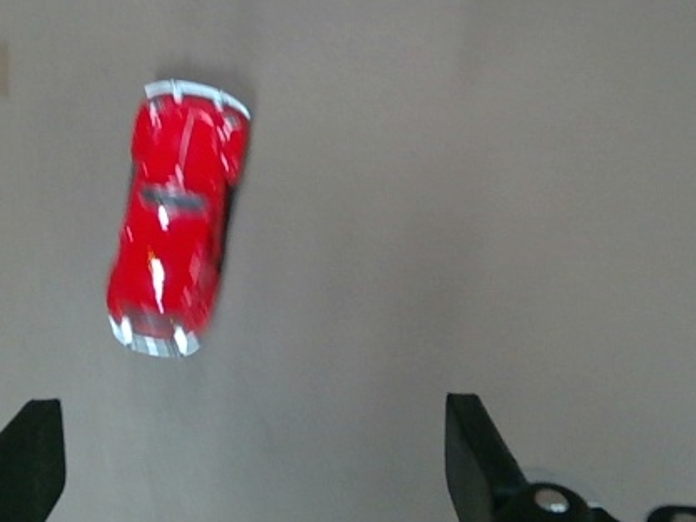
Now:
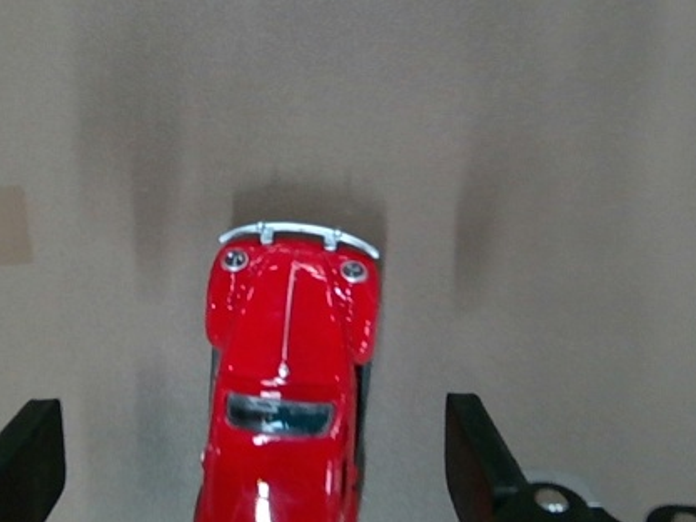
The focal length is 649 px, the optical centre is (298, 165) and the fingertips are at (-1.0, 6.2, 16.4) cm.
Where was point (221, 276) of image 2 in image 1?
[144, 116]
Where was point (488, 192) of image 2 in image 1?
[334, 85]
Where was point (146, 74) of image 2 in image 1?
out of view
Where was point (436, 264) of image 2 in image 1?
[288, 128]
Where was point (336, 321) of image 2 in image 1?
[217, 152]
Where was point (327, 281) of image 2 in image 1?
[214, 126]
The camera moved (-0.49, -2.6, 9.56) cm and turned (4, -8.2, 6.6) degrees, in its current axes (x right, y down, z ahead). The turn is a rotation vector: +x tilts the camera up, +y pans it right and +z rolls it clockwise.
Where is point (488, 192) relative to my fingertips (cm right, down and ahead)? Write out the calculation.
Same point in image 1: (334, 85)
Lens distortion: small
Corrected for the turn = (334, 85) rotated by (-4, 8.2, -6.6) degrees = (421, 121)
Parallax in y = 121 - 192 = -71 px
Pixels from centre = 121 - 165 = -44 px
Depth = (focal length * move down - pixels from centre * move ahead) / parallax = (649 * (-2.6) - (-44) * 9.56) / (-71) = (-1687.4 - (-420.64)) / (-71) = -1266.76 / (-71) = 17.8 cm
Right of the camera = (x - centre x) * depth / focal length = (488 - 298) * 17.8 / 649 = 5.2 cm
Down from the camera = (y - centre y) * depth / focal length = (192 - 165) * 17.8 / 649 = 0.7 cm
Offset = (right, down, depth) - fingertips = (5.2, 0.7, 17.8) - (-1.0, 6.2, 16.4) = (6.2, -5.5, 1.4) cm
Would closing now pinch that exact spot? no
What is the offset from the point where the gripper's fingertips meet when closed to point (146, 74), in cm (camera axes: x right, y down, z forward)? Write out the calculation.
Same point in image 1: out of view, so can't triangulate
Estimated depth: about 18.0 cm
Right of the camera = (x - centre x) * depth / focal length = (146 - 298) * 18.0 / 649 = -4.2 cm
Down from the camera = (y - centre y) * depth / focal length = (74 - 165) * 18.0 / 649 = -2.5 cm
Offset = (right, down, depth) - fingertips = (-4.2, -2.5, 18.0) - (-1.0, 6.2, 16.4) = (-3.2, -8.7, 1.6) cm
Would closing now pinch that exact spot? no
